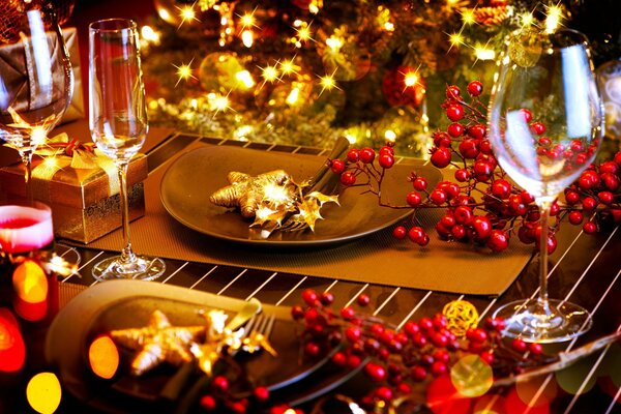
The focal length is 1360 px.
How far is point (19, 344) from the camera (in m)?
1.075
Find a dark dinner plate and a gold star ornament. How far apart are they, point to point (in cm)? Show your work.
Dark dinner plate: pixel (254, 163), depth: about 140.4 cm
Gold star ornament: pixel (158, 343), depth: about 102.1 cm
Difference across the image: about 15.8 cm
Depth difference = 140.4 - 102.1 = 38.3 cm
Distance = sqrt(difference across the image^2 + depth difference^2) = sqrt(15.8^2 + 38.3^2) = 41.4 cm
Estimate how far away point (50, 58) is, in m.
1.226
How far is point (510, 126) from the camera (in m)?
1.077
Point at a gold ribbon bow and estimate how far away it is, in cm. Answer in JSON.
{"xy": [74, 159], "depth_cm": 126.7}
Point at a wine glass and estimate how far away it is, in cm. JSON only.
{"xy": [548, 153], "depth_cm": 107.8}
